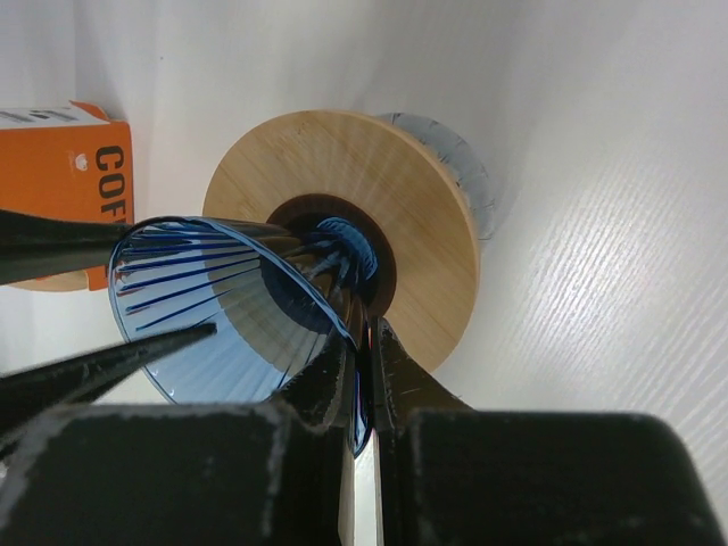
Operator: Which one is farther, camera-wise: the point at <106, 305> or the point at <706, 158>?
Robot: the point at <106, 305>
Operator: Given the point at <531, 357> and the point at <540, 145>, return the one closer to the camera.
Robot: Going with the point at <540, 145>.
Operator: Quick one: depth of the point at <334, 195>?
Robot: Maybe 6.6 inches.
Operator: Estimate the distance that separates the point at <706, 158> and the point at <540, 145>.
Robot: Somewhere around 2.9 inches.
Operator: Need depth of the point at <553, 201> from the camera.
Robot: 9.4 inches or so.
